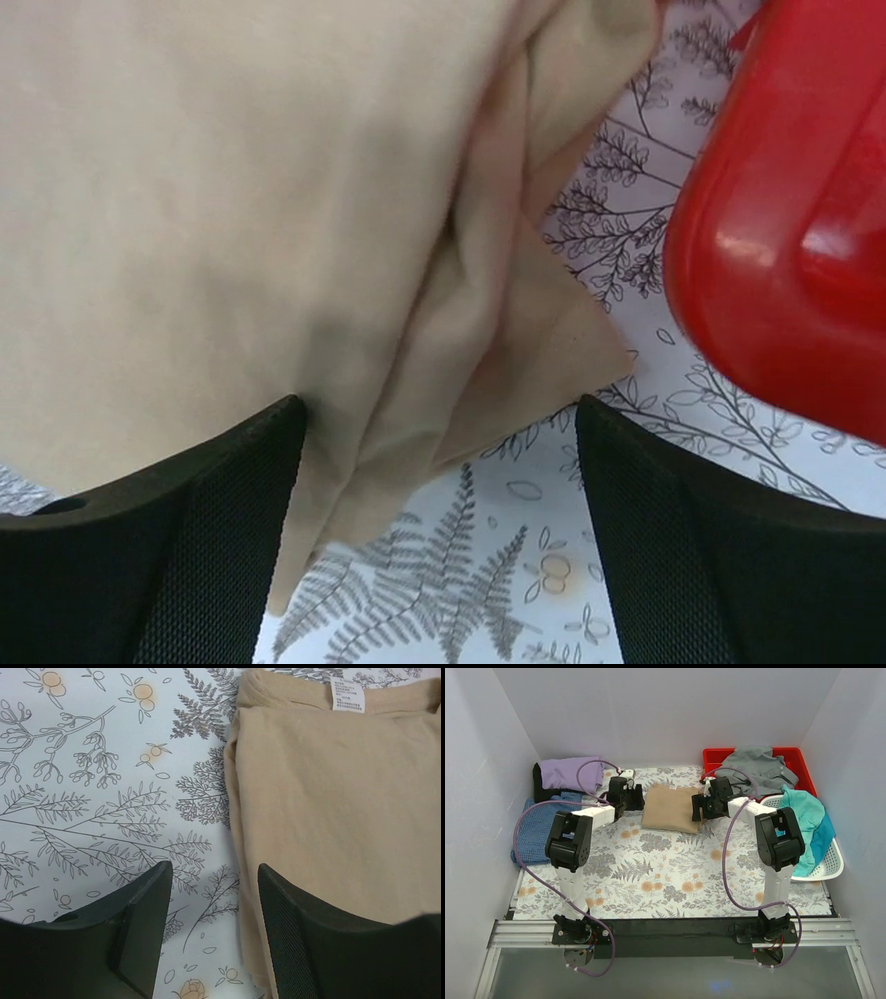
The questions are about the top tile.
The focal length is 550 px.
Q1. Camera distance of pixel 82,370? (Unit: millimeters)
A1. roughly 151 mm

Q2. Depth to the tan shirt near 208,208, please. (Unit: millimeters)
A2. roughly 138 mm

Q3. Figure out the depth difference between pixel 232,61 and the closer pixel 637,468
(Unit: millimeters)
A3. roughly 27 mm

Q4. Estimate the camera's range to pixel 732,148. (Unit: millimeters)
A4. roughly 64 mm

